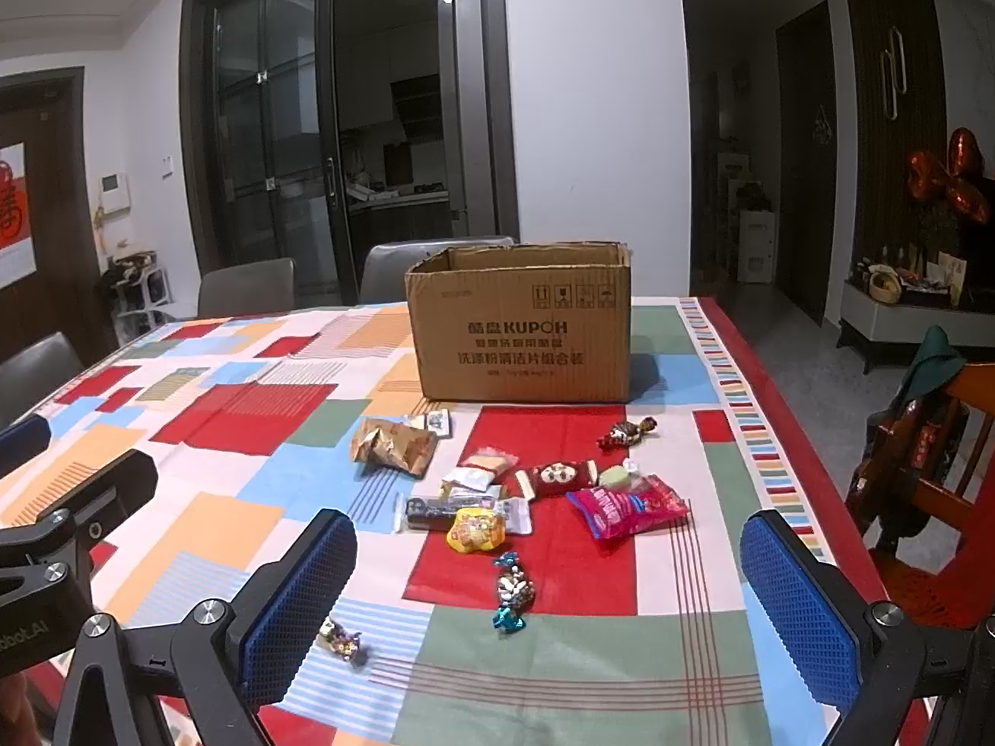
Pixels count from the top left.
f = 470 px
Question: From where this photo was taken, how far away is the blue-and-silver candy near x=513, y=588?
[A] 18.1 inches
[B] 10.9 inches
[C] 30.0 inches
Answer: [B] 10.9 inches

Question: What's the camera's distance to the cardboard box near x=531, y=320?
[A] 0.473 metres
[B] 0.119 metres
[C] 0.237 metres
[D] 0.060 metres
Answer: [A] 0.473 metres

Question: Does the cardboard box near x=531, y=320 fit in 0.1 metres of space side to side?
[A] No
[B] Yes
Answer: [A] No

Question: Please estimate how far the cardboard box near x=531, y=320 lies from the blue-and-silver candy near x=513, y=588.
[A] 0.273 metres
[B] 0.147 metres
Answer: [A] 0.273 metres

